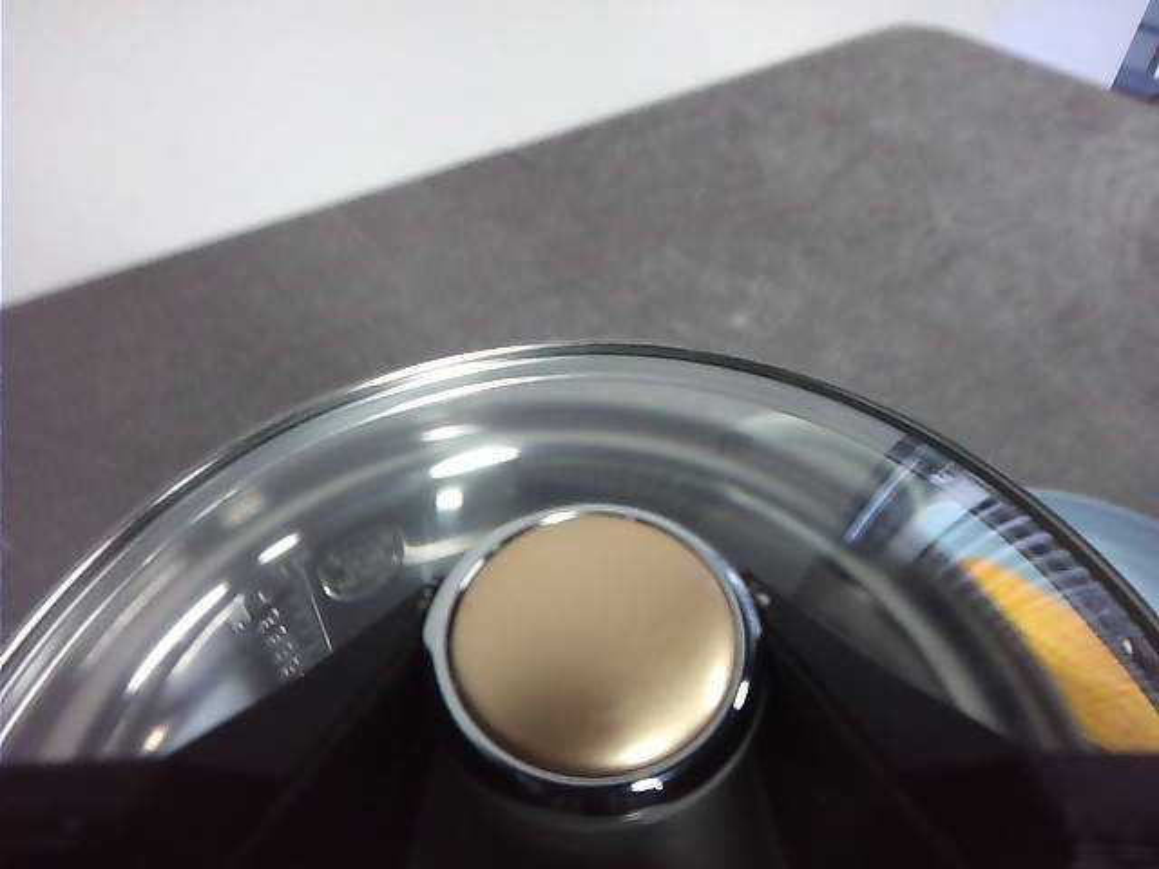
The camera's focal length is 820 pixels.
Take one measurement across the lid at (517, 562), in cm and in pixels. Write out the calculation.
Physical size ≈ 19.2 cm
Opposite edges: (84, 562), (1103, 562)
Apparent size = 1103 − 84 = 1019 px
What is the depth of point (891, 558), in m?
0.166
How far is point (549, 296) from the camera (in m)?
0.543
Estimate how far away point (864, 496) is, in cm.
17.2
